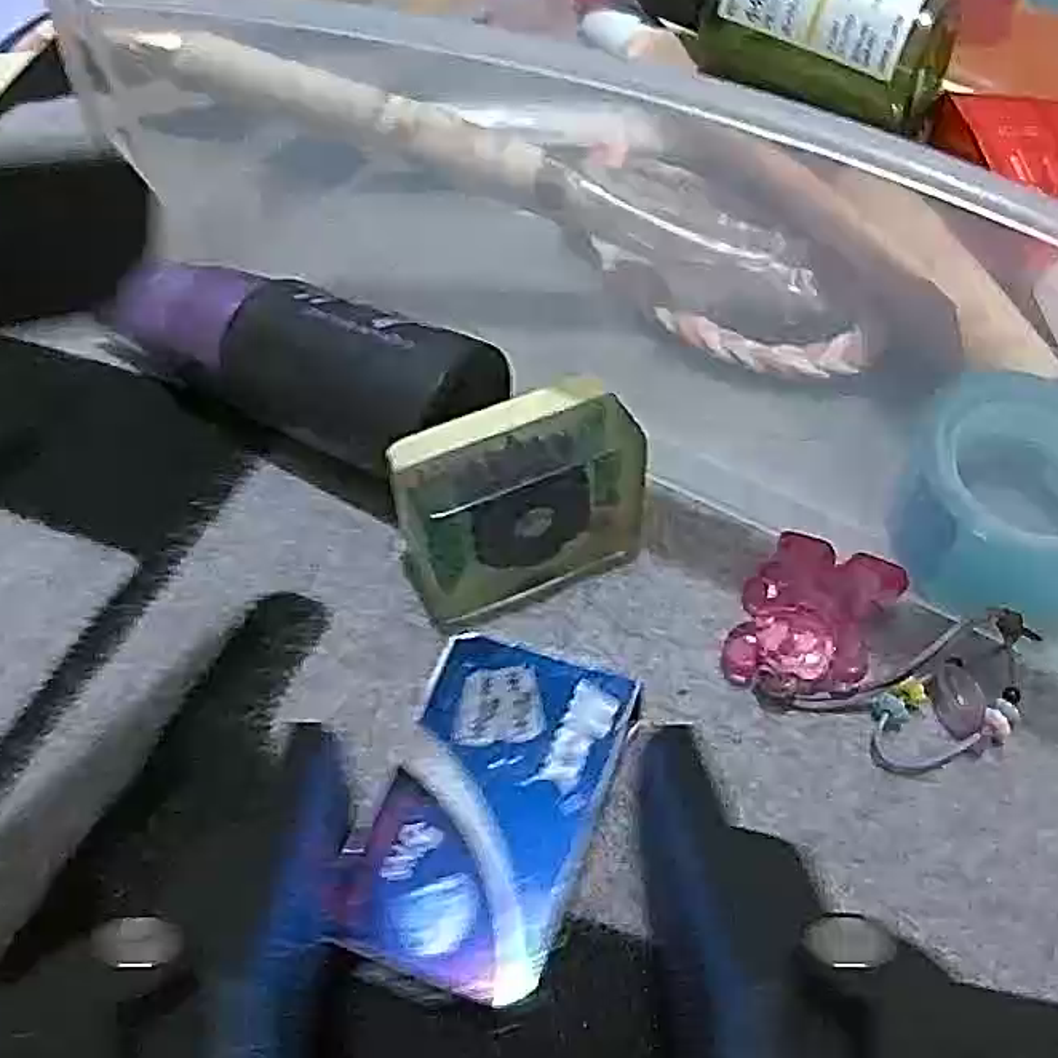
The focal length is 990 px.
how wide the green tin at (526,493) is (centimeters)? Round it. 4 centimeters
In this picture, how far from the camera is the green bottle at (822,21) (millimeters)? 183 millimeters
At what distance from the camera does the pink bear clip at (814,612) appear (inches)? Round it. 5 inches
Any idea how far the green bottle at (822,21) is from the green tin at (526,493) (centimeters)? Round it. 13 centimeters
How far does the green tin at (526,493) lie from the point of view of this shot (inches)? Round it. 5 inches
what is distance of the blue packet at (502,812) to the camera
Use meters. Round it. 0.12 meters
